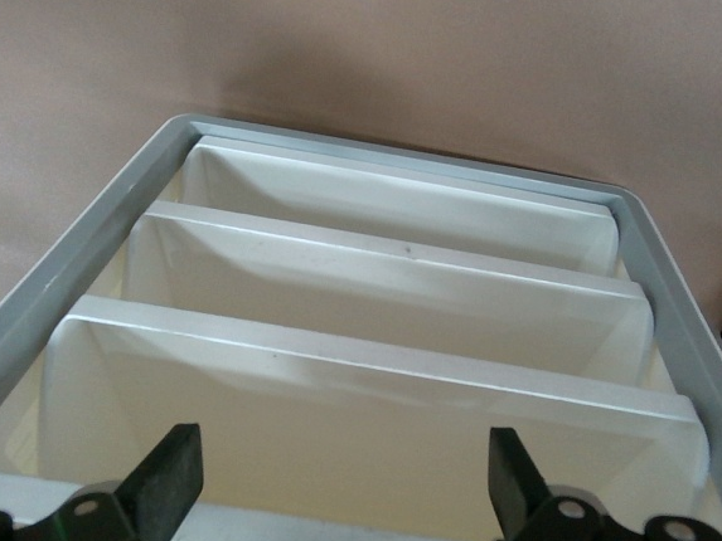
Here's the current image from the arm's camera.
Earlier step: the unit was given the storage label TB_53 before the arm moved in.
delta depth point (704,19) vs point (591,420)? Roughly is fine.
Roughly 37 mm.
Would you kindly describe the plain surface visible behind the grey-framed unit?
A plain brownish-tan surface
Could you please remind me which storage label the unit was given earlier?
Label TB_53
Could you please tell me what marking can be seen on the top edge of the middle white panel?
There is a small dark spot on its top edge.
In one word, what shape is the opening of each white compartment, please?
Rectangular
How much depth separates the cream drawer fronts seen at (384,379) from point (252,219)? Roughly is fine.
Estimated 55 mm.
